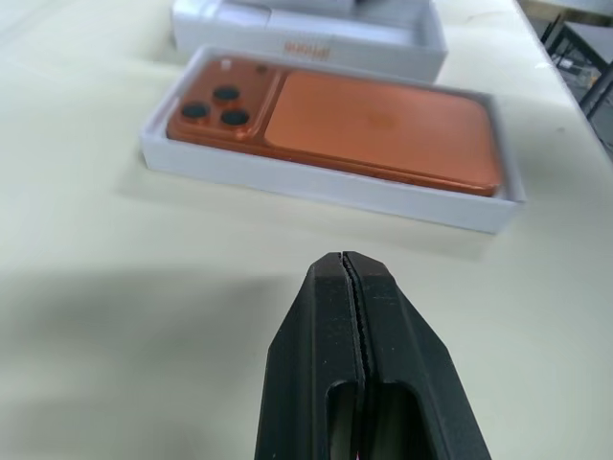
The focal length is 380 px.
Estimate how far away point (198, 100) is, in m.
0.19
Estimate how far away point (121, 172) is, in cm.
19.0
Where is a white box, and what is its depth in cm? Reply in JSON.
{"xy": [390, 26], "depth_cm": 31.8}
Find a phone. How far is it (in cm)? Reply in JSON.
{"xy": [390, 131], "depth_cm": 18.3}
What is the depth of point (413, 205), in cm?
17.5
